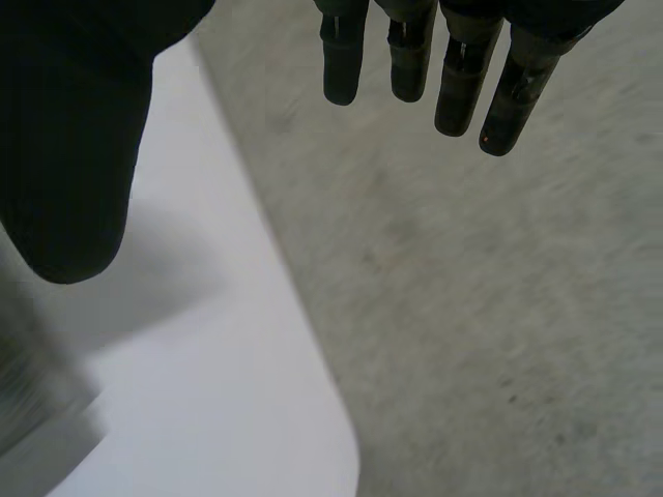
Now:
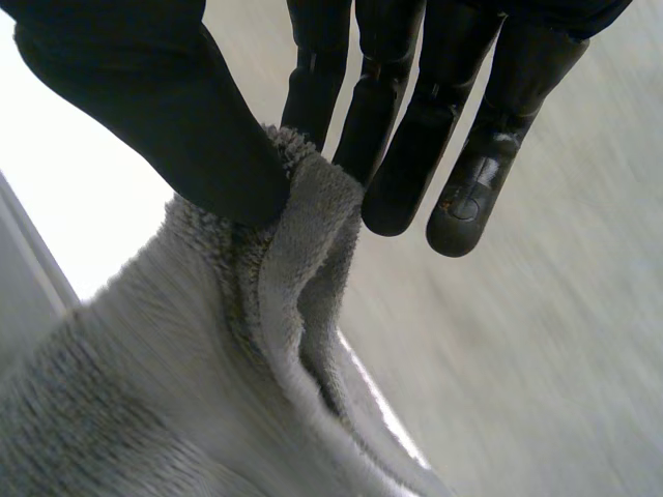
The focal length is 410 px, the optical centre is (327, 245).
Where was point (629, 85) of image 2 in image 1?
out of view
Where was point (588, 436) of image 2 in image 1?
[512, 331]
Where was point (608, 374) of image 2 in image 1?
[551, 273]
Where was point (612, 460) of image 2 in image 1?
[526, 355]
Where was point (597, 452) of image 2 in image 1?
[514, 347]
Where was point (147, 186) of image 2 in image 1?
out of view
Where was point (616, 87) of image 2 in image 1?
out of view
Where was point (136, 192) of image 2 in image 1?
out of view
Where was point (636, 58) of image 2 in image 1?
out of view
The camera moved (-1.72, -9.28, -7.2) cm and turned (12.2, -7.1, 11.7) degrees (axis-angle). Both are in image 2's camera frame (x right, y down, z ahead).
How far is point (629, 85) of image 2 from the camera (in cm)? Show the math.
Same point in image 1: out of view, so can't triangulate
Estimated depth ~ 50.0 cm
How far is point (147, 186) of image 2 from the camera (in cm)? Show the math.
Same point in image 1: out of view, so can't triangulate
Estimated depth ~ 43.4 cm
